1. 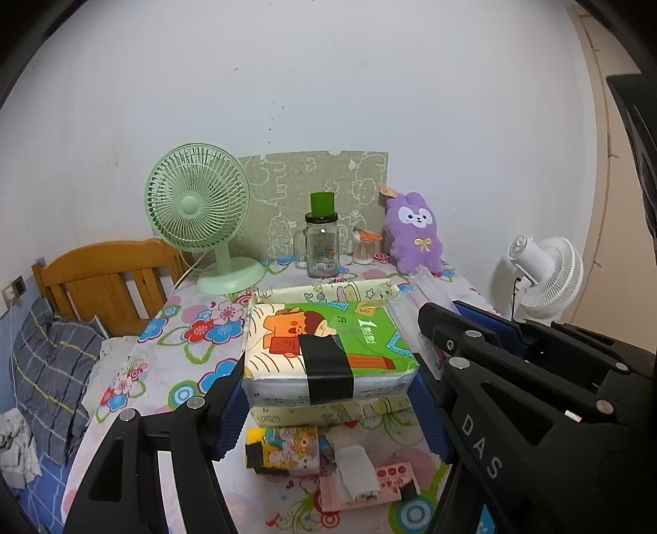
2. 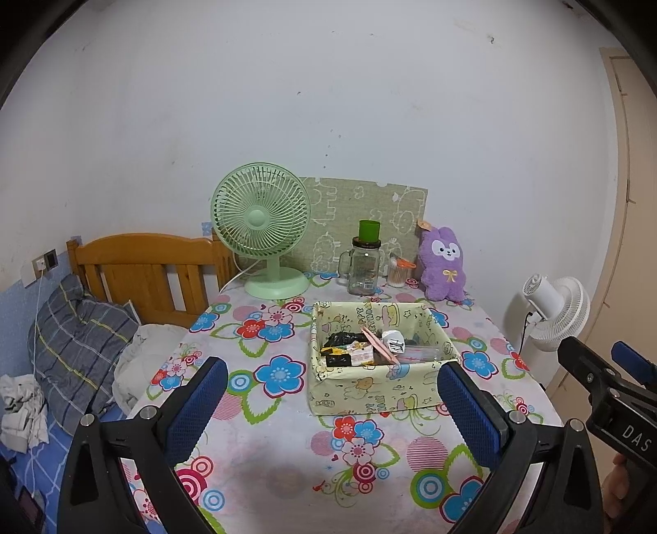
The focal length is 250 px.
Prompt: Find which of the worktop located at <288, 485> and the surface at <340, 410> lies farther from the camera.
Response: surface at <340, 410>

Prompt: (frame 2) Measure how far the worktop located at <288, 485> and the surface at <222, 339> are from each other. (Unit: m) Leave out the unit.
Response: 0.307

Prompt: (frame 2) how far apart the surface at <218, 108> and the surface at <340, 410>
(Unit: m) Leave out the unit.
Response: 0.809

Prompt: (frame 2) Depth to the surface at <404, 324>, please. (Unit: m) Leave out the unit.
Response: 0.425

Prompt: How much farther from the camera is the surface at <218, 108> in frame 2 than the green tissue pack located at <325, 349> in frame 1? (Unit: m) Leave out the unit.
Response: 0.450

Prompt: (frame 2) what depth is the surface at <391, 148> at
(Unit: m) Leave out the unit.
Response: 0.613

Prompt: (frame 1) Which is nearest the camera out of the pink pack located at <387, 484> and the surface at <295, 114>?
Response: pink pack located at <387, 484>

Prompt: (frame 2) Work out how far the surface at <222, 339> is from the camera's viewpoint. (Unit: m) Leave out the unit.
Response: 0.450

